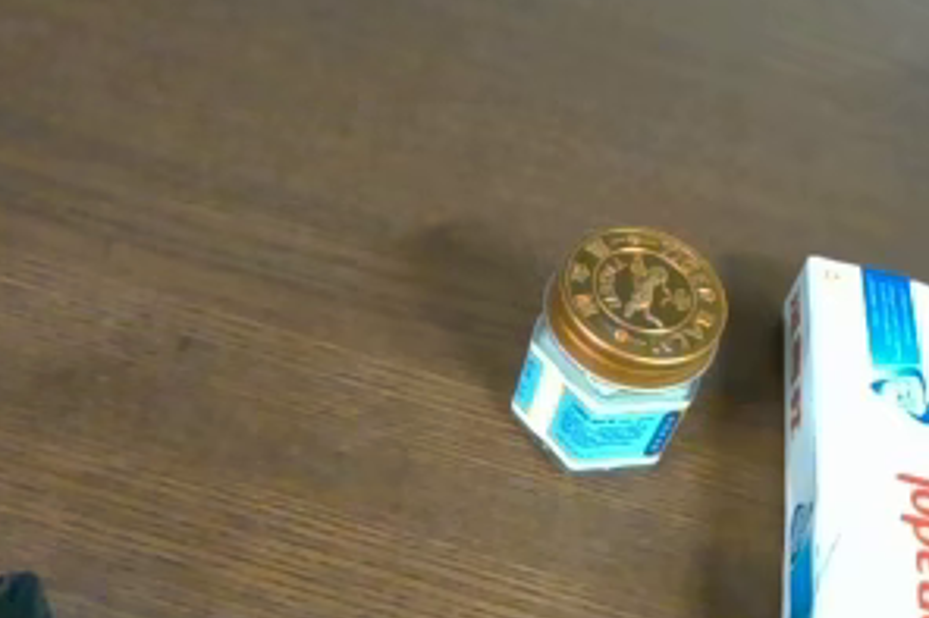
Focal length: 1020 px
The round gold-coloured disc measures 3.9 cm across.
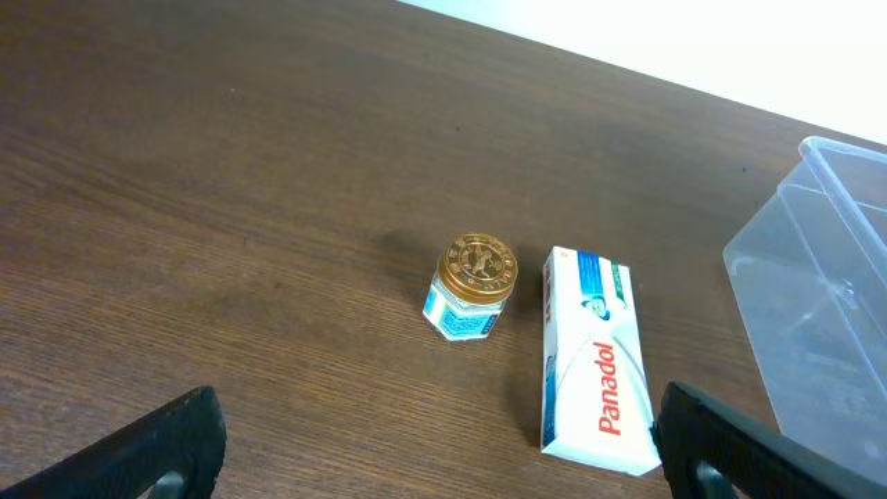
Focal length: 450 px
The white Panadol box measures 5.0 cm across.
